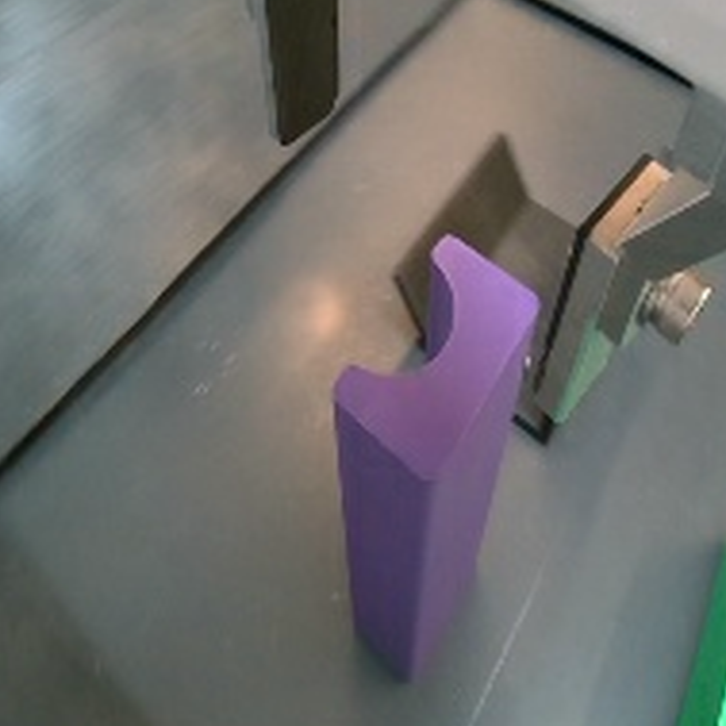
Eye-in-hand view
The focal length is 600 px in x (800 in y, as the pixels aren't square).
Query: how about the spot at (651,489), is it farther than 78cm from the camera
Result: No
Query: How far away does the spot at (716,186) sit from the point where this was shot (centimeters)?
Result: 8.7cm
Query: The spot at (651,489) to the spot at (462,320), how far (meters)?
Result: 0.194m
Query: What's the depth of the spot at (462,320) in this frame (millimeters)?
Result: 177mm
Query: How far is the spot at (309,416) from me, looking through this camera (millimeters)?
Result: 341mm
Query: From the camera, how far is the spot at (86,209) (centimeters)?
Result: 34.9cm
